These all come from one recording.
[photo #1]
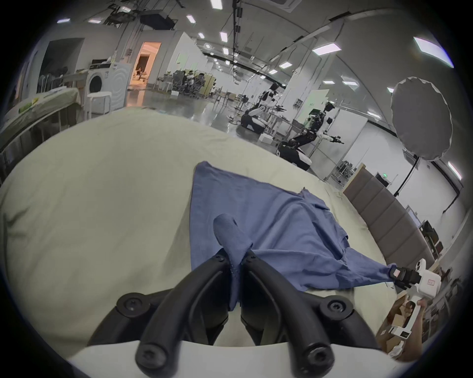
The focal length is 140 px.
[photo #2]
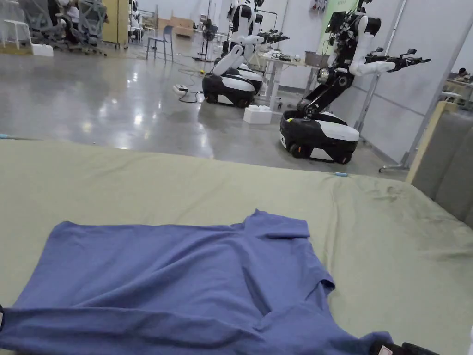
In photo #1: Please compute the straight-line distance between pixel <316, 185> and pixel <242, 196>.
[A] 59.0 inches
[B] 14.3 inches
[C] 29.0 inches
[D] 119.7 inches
[C]

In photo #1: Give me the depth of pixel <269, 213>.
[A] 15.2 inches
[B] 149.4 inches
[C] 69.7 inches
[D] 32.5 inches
[A]

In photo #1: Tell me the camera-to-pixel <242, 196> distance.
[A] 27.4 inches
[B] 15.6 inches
[B]

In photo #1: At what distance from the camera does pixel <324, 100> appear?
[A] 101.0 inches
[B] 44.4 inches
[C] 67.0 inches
[A]

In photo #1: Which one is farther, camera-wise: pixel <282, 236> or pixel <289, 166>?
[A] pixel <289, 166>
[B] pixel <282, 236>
[A]

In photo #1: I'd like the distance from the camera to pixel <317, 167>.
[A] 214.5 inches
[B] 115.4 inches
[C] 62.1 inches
[B]

